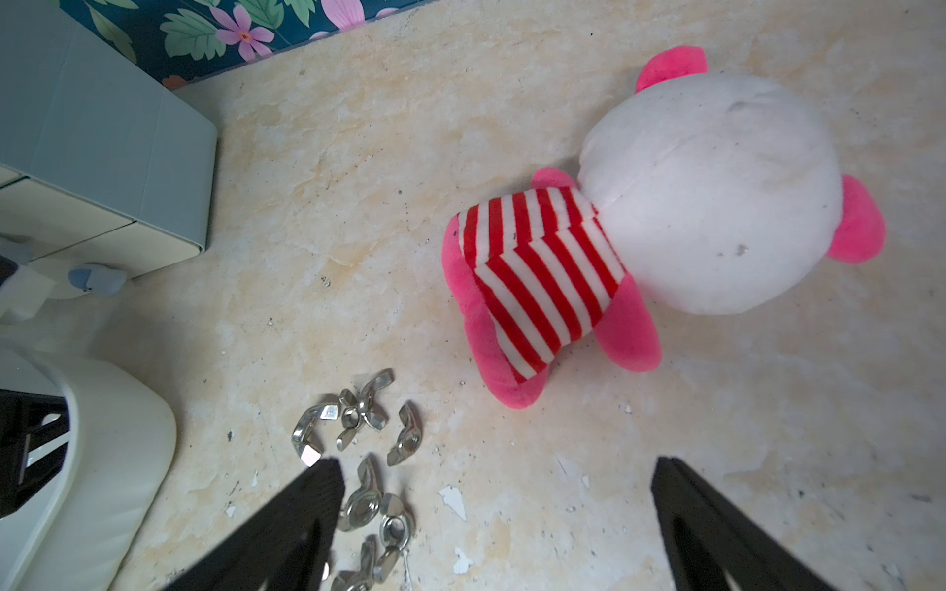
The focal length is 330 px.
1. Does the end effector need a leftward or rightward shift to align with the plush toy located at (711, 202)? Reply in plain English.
Right, judging by the image.
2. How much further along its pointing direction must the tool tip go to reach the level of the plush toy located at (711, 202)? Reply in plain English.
Around 7.1 centimeters to go.
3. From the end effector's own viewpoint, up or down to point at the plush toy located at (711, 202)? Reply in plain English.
Should be up.
